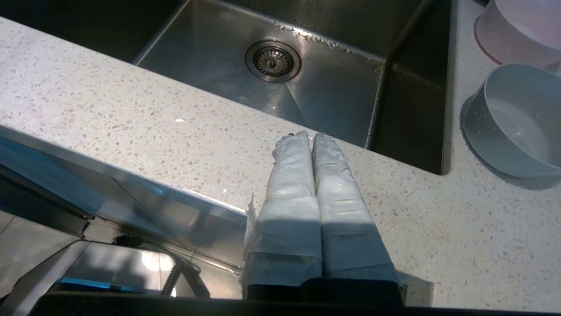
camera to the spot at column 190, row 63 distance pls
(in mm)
Roughly 592mm from the viewpoint.
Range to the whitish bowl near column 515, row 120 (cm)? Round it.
Around 31cm.
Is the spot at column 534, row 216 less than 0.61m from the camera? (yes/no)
Yes.
